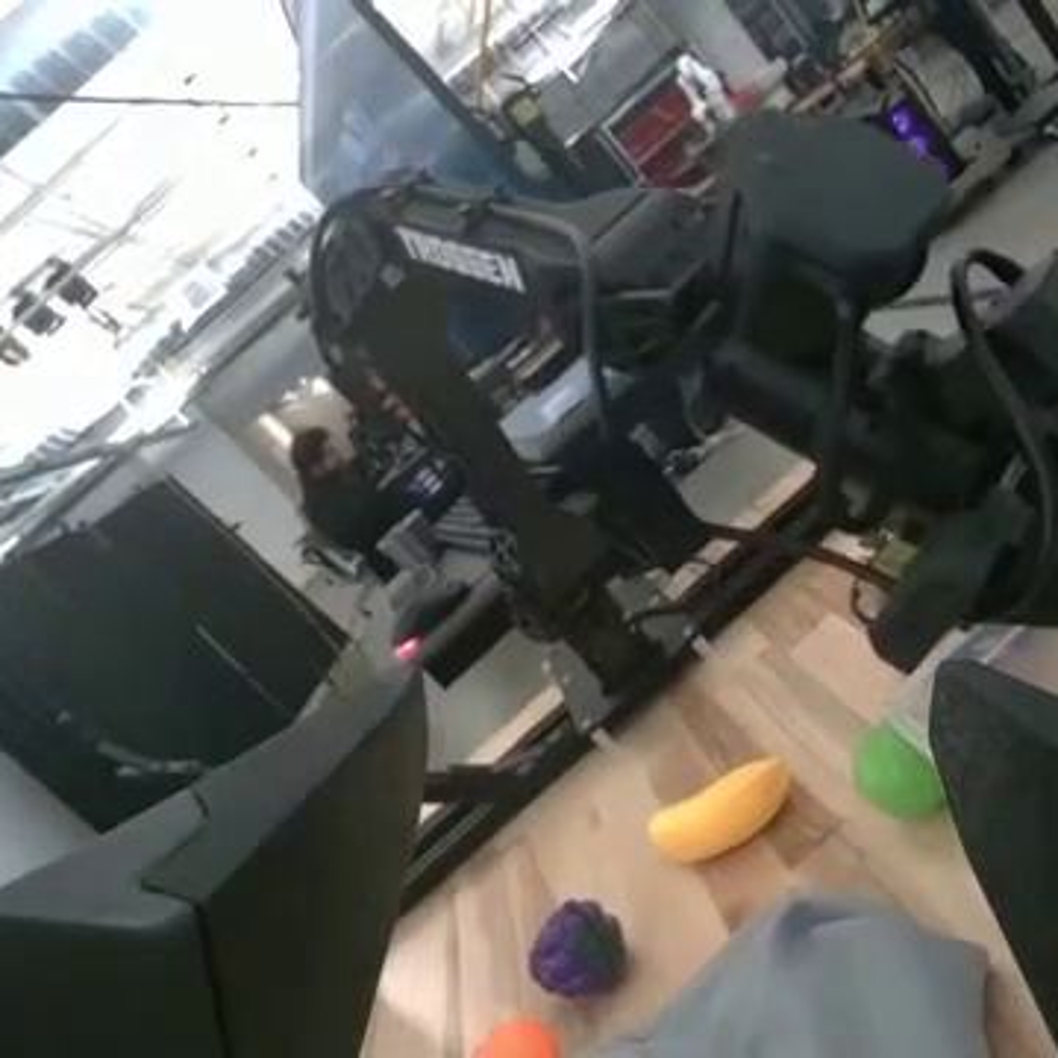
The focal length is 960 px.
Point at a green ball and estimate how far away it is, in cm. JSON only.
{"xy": [897, 780], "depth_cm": 44.3}
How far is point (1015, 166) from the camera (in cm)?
454.1
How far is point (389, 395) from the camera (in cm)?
62.6
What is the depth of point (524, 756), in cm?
78.2
